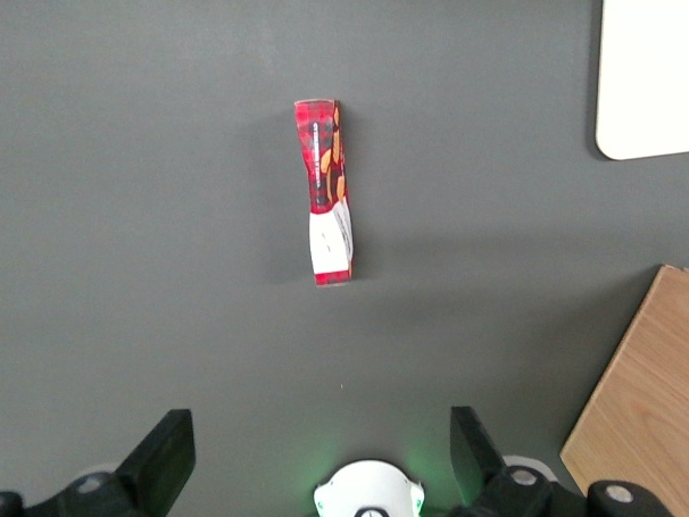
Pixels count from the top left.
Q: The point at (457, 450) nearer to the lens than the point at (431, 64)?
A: yes
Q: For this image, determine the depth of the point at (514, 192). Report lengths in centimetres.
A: I'd say 59.3 cm.
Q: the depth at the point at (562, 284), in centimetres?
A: It's 63.3 cm away.
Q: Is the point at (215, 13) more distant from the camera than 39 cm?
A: yes
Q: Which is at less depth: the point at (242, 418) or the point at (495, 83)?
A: Closer: the point at (495, 83)
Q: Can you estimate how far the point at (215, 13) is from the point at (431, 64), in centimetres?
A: 26.7 cm
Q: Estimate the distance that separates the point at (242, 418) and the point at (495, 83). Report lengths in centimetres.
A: About 61.4 cm.
